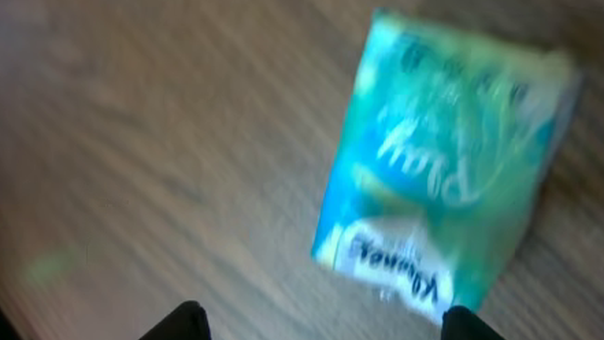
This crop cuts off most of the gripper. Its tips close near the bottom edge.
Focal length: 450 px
> Would lining up on the small teal packet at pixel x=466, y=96 mean heading right? Reply YES or NO.
YES
> Looking through the gripper camera, what's the vertical distance between the gripper's aim line and the small teal packet?
up by 43 millimetres
> Find the depth of the small teal packet.
100 millimetres
